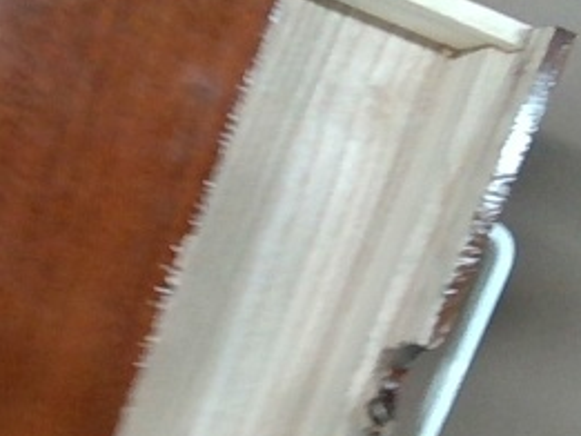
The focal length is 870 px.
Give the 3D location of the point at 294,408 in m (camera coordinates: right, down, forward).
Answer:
(0.002, 0.096, 0.431)

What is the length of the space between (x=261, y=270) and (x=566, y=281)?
25.2 cm

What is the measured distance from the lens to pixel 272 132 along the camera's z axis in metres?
0.417

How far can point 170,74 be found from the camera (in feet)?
1.055

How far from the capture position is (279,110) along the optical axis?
0.417m

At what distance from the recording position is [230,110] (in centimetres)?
32.6

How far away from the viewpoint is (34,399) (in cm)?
32.5

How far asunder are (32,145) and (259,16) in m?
0.096

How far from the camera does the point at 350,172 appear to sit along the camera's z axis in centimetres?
42.6

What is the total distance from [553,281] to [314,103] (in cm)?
24.8

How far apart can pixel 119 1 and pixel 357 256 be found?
0.177 m

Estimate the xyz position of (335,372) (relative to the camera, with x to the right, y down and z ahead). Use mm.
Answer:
(21, 75, 419)

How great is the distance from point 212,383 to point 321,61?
0.164 meters

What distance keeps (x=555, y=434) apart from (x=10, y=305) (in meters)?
0.411

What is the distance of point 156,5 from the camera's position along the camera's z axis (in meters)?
0.319

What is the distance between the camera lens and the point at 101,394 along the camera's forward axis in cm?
32.9

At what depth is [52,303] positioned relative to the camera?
1.060 feet

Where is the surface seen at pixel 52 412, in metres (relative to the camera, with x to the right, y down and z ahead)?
(-0.094, 0.077, 0.327)
